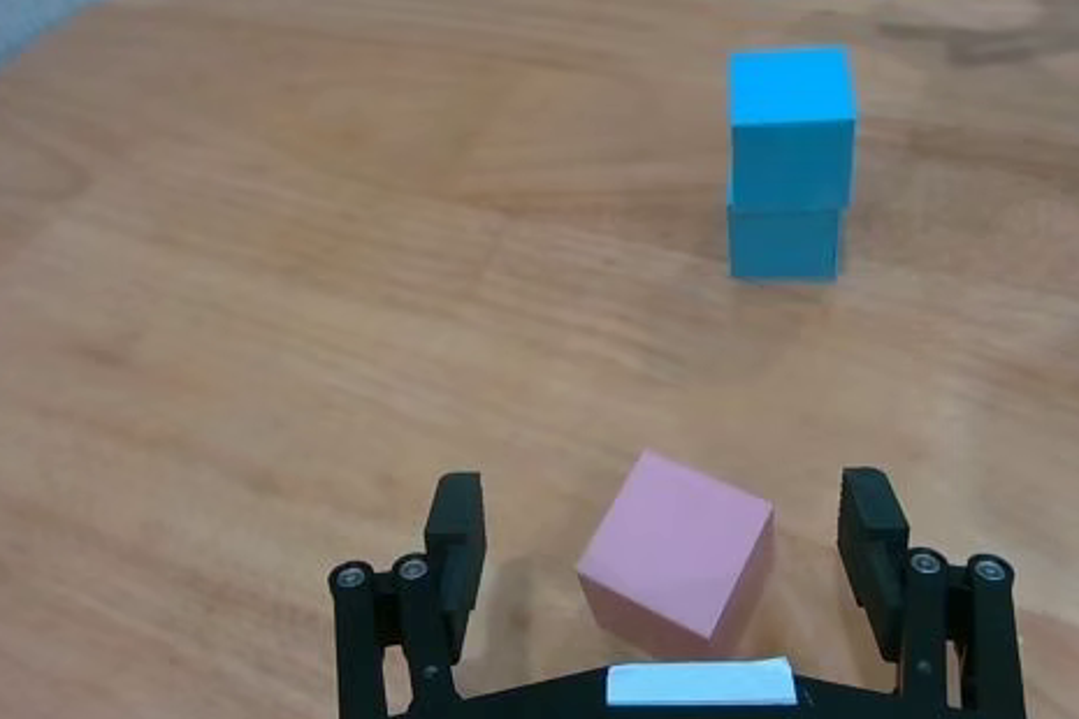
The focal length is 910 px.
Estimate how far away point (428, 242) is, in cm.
29.3
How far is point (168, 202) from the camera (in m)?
0.325
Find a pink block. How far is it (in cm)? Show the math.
Location: (676, 550)
Edge pixels: (638, 645), (714, 478)
Apparent size = √((714 − 638)² + (645 − 478)²) = 183 px
Actual size ≈ 3.9 cm
Depth = focal length × actual size / apparent size = 910 × 3.9 / 183 = 19.4 cm
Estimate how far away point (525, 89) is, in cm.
34.1
